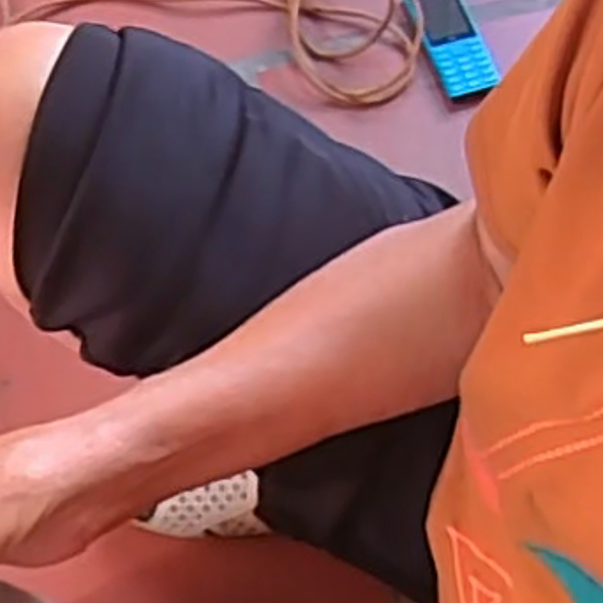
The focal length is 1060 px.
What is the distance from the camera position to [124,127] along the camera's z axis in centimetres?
45.0

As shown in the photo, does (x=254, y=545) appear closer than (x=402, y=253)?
No

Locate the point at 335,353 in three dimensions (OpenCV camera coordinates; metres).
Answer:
(0.015, 0.021, 0.454)

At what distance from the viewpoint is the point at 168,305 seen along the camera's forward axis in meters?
0.467

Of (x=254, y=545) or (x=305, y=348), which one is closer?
(x=305, y=348)

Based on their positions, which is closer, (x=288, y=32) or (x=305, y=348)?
(x=305, y=348)

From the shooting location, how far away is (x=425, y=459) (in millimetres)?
520

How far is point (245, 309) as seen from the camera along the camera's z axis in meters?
0.478

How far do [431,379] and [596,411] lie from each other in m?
0.169

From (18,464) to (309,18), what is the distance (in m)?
0.629

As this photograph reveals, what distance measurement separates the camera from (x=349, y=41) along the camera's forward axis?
93.7 cm

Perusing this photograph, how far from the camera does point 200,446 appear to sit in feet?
1.458

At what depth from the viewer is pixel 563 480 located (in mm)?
353

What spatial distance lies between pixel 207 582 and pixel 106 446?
0.367 meters

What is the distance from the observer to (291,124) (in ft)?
1.676

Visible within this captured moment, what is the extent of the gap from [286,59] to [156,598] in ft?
1.492

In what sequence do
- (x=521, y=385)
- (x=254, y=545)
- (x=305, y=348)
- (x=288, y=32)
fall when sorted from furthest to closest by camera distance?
(x=288, y=32)
(x=254, y=545)
(x=305, y=348)
(x=521, y=385)

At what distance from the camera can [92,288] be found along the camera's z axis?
0.460 metres

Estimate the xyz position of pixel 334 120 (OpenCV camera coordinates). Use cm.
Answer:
(2.8, -15.6, 90.9)

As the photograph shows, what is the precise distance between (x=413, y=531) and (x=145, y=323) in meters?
0.178

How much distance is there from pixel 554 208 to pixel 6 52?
0.263 meters

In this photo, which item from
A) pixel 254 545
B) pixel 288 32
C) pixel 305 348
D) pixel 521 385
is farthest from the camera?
pixel 288 32

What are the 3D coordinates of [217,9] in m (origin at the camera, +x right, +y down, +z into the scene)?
(-0.078, -0.266, 0.953)
